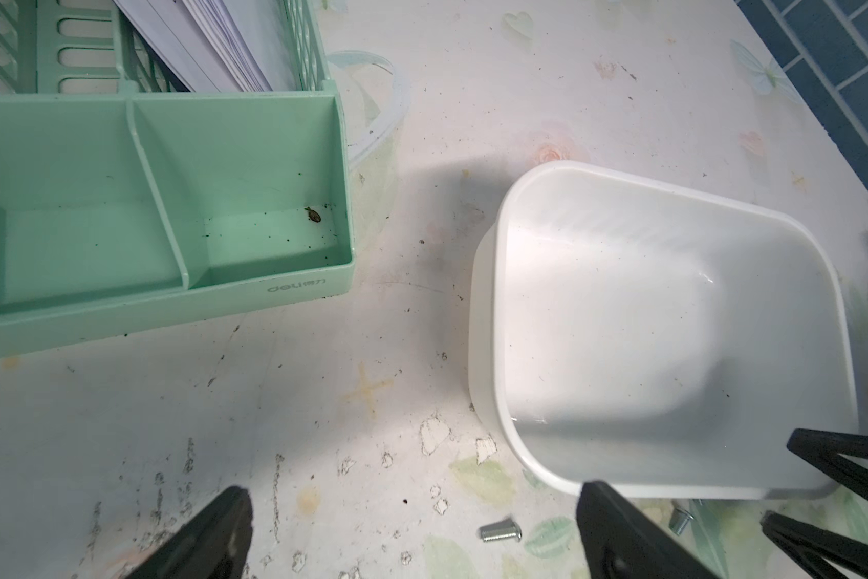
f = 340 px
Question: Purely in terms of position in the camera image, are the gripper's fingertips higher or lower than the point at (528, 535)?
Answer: higher

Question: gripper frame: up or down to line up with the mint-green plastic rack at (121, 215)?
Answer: up

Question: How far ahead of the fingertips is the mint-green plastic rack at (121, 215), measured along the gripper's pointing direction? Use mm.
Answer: 120

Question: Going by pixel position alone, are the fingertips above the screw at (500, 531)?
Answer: yep

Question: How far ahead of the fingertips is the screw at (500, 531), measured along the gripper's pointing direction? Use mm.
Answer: 63

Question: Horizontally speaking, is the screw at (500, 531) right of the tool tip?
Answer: yep

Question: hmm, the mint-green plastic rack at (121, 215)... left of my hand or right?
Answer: left

